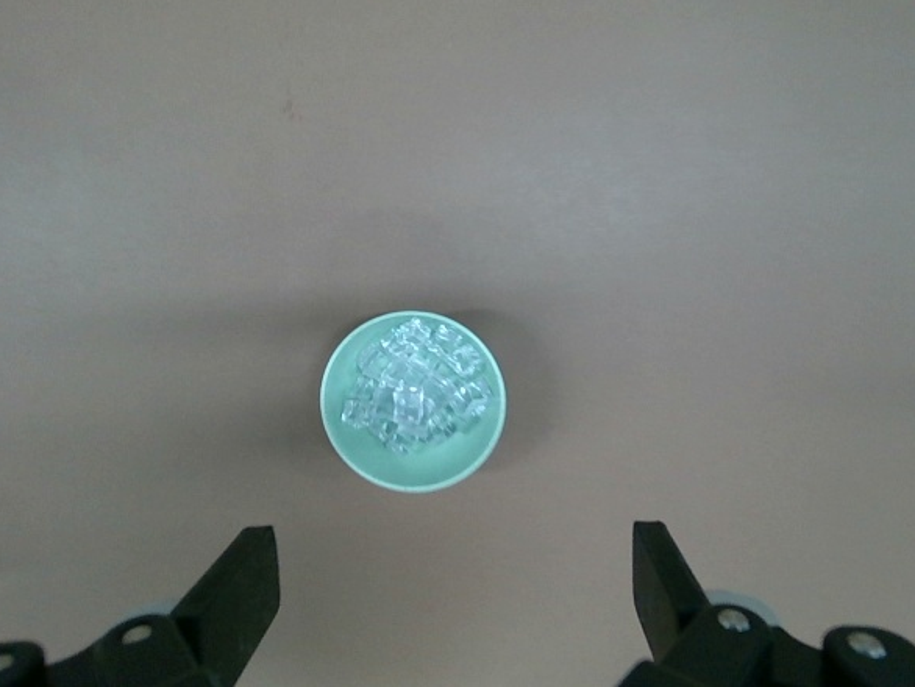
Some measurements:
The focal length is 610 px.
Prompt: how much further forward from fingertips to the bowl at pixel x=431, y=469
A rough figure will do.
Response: 29 cm

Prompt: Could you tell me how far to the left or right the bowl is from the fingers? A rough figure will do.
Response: 4 cm to the left

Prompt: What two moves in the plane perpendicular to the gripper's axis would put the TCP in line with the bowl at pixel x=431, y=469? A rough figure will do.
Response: 4 cm to the left, 9 cm down

